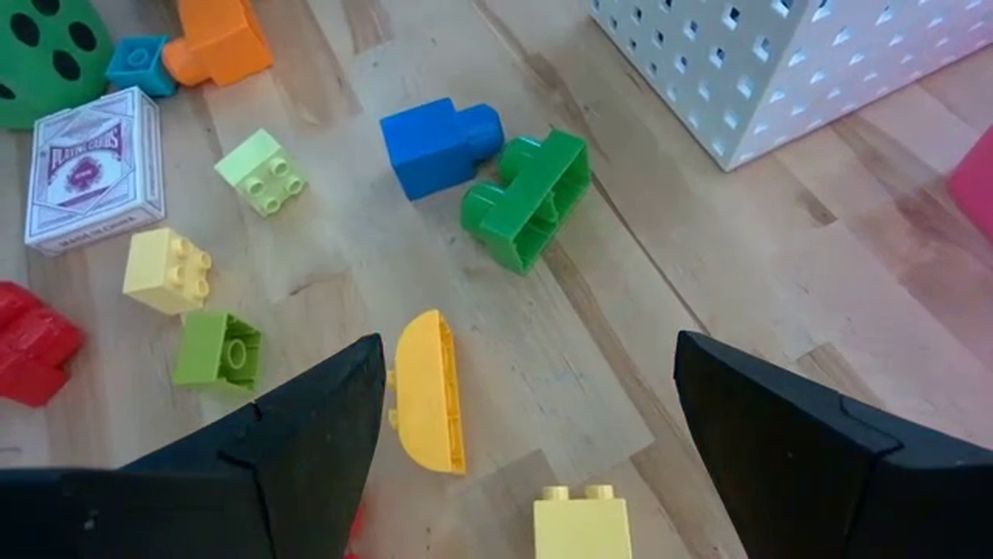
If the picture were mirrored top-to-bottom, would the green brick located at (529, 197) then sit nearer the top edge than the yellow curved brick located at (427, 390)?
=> no
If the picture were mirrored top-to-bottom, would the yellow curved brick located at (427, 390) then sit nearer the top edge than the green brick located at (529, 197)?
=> yes
